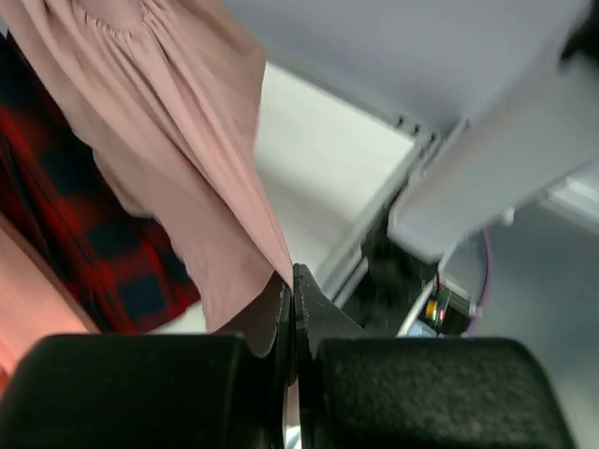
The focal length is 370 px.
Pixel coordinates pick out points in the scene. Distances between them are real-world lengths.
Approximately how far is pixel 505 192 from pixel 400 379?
217mm

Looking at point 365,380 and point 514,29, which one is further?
point 514,29

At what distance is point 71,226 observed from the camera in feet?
1.101

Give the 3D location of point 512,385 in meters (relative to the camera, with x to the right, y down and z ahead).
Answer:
(0.018, 0.014, 0.031)

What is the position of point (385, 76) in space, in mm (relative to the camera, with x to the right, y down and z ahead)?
(141, -255, 610)

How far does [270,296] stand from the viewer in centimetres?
10.9

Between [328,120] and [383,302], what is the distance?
0.303m

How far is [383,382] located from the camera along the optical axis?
0.103 ft

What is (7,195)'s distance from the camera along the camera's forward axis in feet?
1.006

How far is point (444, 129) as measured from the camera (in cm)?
61.0

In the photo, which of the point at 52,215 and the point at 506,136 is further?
the point at 52,215

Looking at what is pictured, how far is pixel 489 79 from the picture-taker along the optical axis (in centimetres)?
51.7

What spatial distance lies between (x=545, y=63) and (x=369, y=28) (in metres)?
0.464

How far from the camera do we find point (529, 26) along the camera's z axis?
0.444 m

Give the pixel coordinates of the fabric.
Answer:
[187, 140]

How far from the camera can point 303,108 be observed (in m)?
0.590

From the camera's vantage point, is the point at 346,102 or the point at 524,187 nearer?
the point at 524,187

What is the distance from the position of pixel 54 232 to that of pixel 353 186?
0.359 metres
